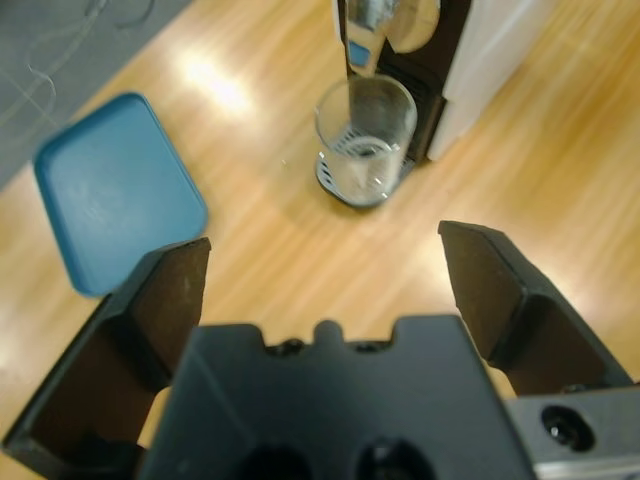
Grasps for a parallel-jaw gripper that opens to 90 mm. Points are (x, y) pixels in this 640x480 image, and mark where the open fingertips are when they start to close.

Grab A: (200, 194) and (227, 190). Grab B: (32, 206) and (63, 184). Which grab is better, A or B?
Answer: B

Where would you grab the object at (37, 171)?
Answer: [[47, 226], [65, 214]]

